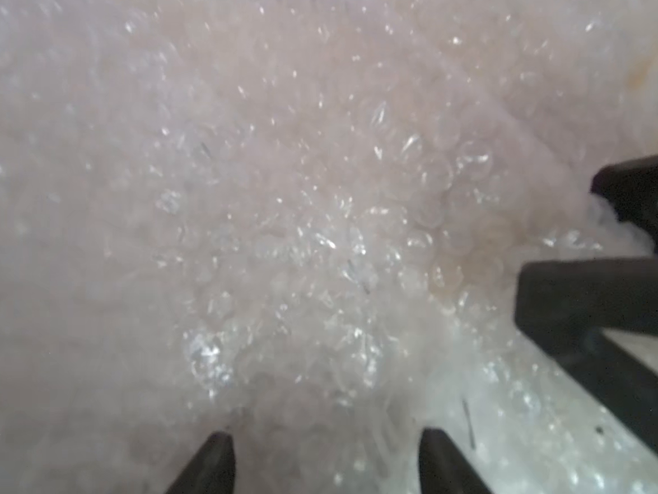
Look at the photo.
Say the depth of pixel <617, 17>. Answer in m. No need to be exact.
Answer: 0.15 meters
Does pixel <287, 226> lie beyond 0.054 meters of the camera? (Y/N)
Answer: Y
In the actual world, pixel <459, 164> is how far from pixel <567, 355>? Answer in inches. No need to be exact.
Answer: 3 inches
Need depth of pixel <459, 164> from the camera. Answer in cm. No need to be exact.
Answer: 13 centimeters
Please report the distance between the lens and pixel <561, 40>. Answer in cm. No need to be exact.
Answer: 14 centimeters
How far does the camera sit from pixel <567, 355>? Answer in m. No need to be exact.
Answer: 0.08 meters
